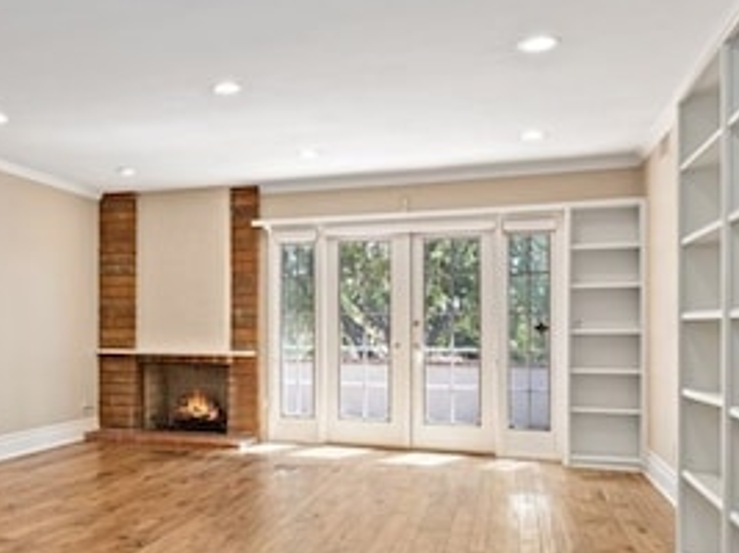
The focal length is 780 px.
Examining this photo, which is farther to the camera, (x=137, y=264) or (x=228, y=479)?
(x=137, y=264)

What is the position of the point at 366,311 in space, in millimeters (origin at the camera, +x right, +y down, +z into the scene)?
(-85, 321, 7246)

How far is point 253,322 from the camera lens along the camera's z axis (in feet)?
23.8

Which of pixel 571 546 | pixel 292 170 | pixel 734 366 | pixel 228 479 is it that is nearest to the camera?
pixel 734 366

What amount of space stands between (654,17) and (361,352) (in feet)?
13.0

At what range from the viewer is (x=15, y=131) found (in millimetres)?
5012

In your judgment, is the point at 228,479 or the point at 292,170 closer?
the point at 228,479

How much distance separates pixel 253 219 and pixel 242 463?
2356 mm

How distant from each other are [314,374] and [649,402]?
2631mm

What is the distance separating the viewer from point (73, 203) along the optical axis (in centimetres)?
700

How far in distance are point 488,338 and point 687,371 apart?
3217 mm

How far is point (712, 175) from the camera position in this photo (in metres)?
3.84

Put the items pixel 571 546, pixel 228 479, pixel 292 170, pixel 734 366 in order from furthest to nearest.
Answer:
pixel 292 170
pixel 228 479
pixel 571 546
pixel 734 366

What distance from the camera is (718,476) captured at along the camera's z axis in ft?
11.9

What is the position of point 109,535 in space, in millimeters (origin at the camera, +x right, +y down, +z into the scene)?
(-1329, 1335, 3745)

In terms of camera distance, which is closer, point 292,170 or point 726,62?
point 726,62

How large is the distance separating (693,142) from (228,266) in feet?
14.3

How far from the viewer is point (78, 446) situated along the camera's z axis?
6.53 metres

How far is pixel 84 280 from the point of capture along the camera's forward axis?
23.4 ft

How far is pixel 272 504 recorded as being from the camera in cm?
470

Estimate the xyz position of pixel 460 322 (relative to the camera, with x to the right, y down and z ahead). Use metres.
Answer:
(0.70, 0.41, 7.08)

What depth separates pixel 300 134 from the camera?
556 cm

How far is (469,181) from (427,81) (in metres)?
2.55
